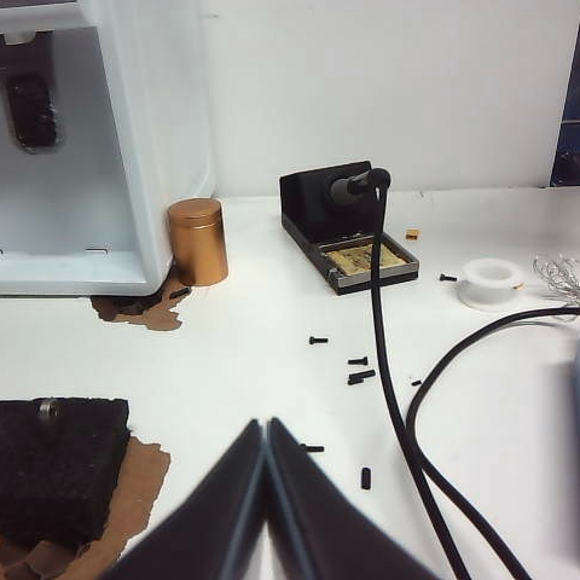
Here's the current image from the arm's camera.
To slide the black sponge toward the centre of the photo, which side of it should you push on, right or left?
left

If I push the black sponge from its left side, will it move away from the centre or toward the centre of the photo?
toward the centre

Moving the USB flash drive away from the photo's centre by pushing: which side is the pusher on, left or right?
right

